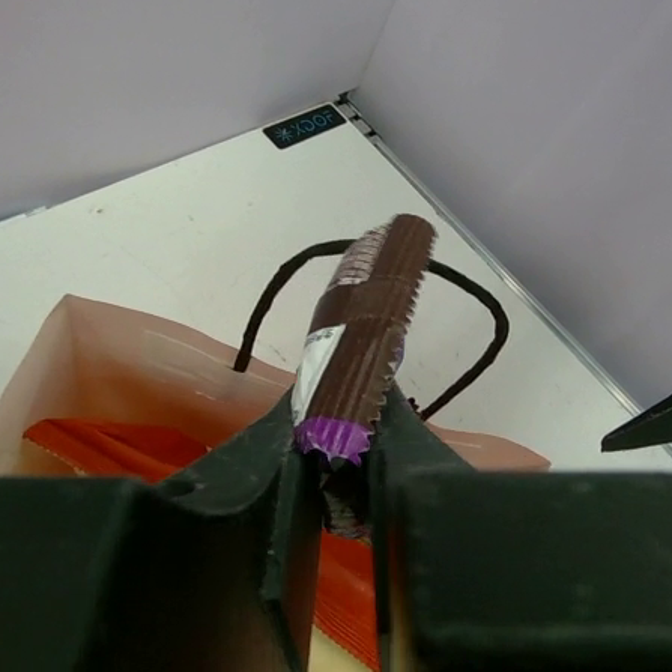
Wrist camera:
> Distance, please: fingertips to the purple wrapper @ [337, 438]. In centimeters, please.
Approx. 4.7 cm
